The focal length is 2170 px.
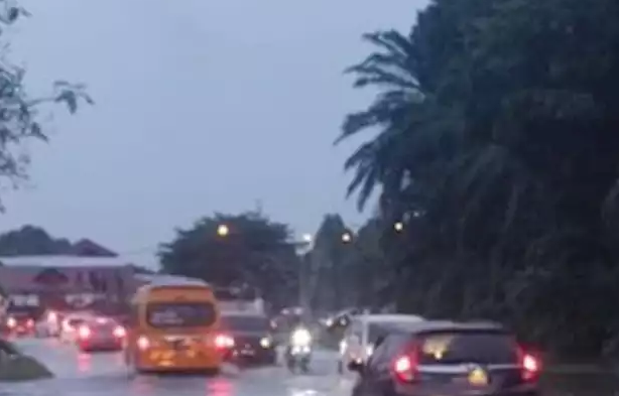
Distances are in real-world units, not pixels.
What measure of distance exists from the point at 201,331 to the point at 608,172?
14.0m

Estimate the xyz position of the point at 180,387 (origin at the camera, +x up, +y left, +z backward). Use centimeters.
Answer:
(-403, 273, -4595)

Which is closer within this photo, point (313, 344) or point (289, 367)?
point (289, 367)

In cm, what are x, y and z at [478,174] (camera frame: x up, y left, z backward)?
(68, -492, -6322)

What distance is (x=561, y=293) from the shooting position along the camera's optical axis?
6335cm

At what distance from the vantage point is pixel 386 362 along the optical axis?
26422 millimetres

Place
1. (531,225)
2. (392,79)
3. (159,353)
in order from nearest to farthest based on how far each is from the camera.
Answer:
(159,353) < (531,225) < (392,79)

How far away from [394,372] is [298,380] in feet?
77.5

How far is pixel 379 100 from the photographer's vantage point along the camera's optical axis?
78.7 metres

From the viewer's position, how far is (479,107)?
62.6 metres

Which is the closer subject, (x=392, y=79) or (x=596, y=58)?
(x=596, y=58)

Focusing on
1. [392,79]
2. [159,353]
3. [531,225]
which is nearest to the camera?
[159,353]

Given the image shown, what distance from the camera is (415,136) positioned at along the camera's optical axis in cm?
7032

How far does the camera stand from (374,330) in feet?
135

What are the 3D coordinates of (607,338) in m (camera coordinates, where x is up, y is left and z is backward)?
(-4.13, -8.77, -63.90)

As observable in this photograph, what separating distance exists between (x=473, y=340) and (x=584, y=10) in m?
31.6

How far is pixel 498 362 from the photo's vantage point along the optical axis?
25.8 m

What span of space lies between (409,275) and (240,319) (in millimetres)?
14374

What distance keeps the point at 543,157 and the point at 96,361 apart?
16.4m

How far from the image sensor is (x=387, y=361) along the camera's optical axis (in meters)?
26.4

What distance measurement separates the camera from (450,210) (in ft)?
225

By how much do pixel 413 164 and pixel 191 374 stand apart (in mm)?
19581
